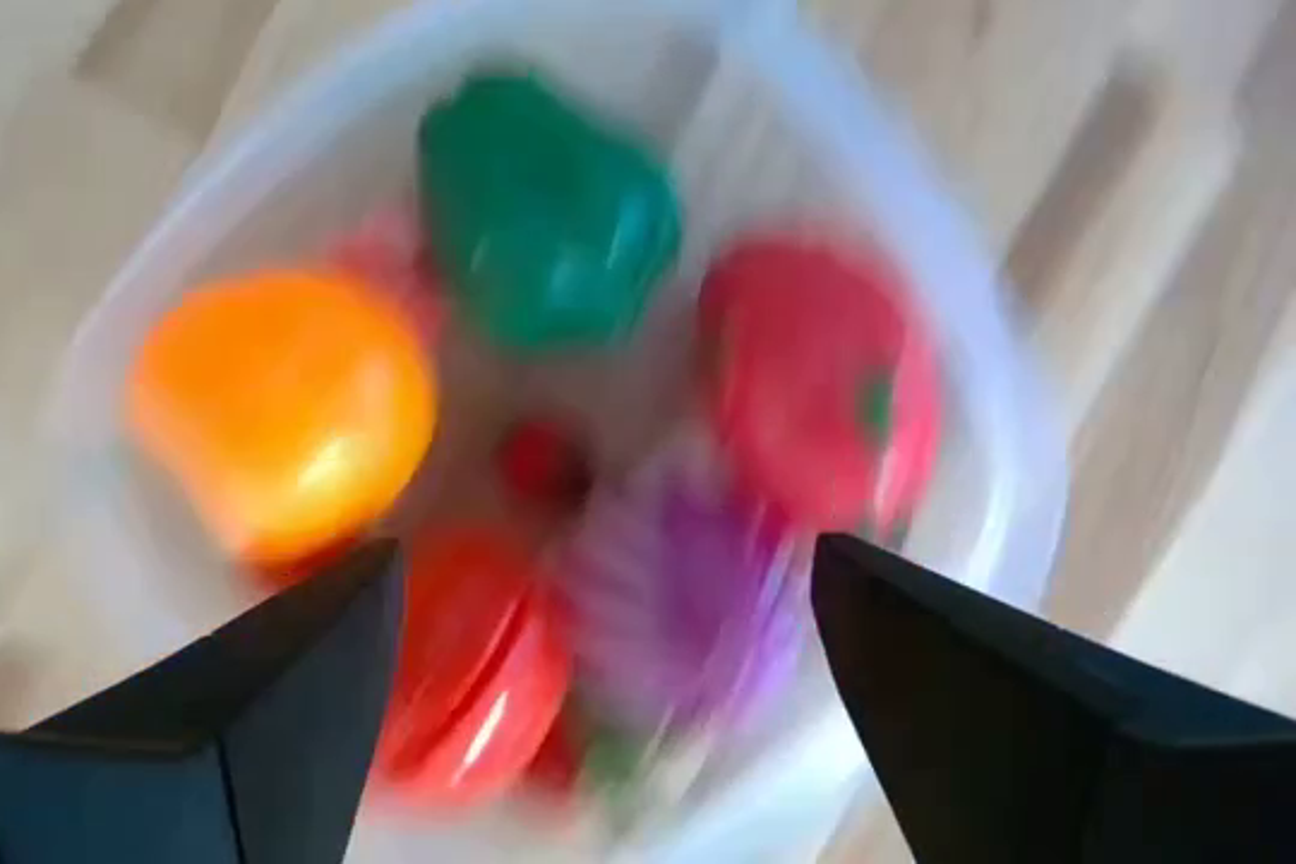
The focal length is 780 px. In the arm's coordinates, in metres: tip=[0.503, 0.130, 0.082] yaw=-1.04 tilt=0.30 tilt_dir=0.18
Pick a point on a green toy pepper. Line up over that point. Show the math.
Green toy pepper: at (553, 214)
Going straight down, the gripper lands at: (557, 489)
Offset right in the picture ≈ -0.005 m
Offset up in the picture ≈ 0.055 m
Picture right, in the arm's axes = (cos(yaw), sin(yaw)) = (cos(-1.04), sin(-1.04)) = (0.506, -0.862)
Picture up, in the arm's axes = (-sin(yaw), cos(yaw)) = (0.862, 0.506)
Move = offset right × picture right + offset up × picture up = -0.005 × (0.506, -0.862) + 0.055 × (0.862, 0.506) = (0.045, 0.032) m
Goal = tip + move = (0.503, 0.130) + (0.045, 0.032) = (0.548, 0.162) m
Length of the move = √(0.045² + 0.032²) = 0.055 m
Already lined up (within 0.02 m)? 0.055 ≥ 0.02, so no
